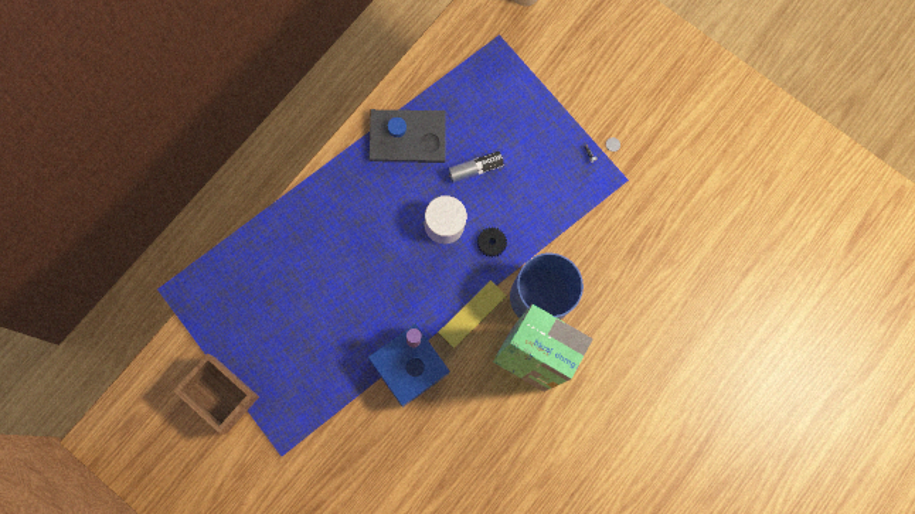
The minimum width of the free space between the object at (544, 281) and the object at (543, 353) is 1.4 cm.
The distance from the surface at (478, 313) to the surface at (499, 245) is 9.1 cm.
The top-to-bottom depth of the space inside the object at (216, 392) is 3.8 cm.
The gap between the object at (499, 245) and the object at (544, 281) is 3.5 cm.
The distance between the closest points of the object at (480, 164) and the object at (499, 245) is 7.0 cm.
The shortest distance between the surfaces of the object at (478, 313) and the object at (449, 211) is 6.8 cm.
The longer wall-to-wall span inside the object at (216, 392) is 6.4 cm.
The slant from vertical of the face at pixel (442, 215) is 90 degrees.
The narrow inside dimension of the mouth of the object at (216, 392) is 4.8 cm.
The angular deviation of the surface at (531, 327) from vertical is 90 degrees.
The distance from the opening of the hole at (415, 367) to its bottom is 1.4 cm.
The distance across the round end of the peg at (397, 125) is 2.4 cm.
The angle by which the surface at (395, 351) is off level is 0 degrees.
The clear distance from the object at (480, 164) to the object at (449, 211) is 2.8 cm.
